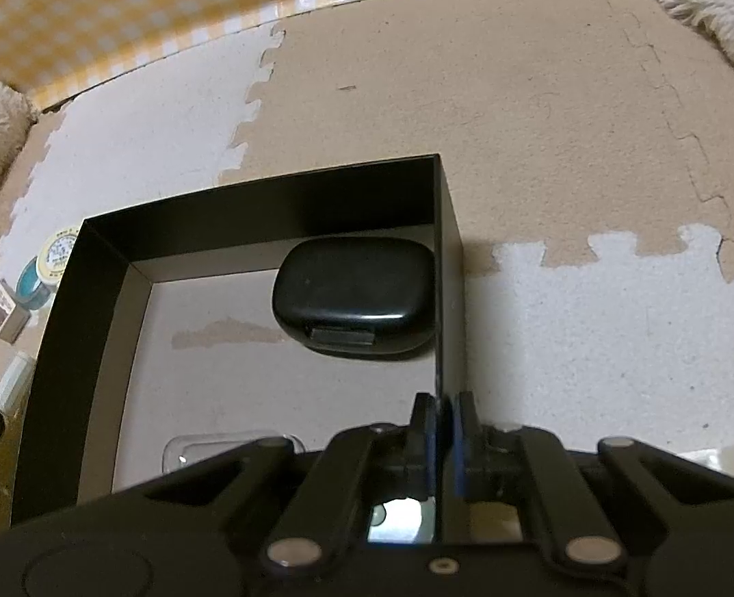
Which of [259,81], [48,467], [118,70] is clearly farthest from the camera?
[118,70]

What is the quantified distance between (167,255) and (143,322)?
48 millimetres

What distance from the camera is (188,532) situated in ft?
0.192

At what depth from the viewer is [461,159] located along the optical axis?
0.921ft

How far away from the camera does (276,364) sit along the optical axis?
0.251 m

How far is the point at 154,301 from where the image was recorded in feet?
0.972

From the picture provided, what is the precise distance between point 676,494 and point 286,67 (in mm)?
402

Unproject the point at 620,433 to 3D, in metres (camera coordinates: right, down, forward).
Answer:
(0.104, 0.058, 0.188)

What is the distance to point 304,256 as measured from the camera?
23.7 centimetres

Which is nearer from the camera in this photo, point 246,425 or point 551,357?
point 551,357

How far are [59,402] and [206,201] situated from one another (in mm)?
127

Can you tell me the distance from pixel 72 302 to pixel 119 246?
46 millimetres

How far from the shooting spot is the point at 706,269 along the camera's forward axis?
8.10 inches

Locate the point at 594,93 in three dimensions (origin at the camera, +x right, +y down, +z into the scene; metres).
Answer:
(0.138, -0.129, 0.277)

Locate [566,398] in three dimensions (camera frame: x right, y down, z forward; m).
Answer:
(0.084, 0.043, 0.203)

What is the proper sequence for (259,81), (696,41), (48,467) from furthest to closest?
1. (259,81)
2. (696,41)
3. (48,467)

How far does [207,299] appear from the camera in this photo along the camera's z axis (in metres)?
0.284

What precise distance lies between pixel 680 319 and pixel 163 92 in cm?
45.7

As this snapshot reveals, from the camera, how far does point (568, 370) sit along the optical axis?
0.208 metres

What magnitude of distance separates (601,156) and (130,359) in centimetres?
29.5

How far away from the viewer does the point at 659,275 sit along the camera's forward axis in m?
0.213

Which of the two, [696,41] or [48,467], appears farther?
[696,41]

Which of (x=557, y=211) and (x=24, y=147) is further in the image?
(x=24, y=147)
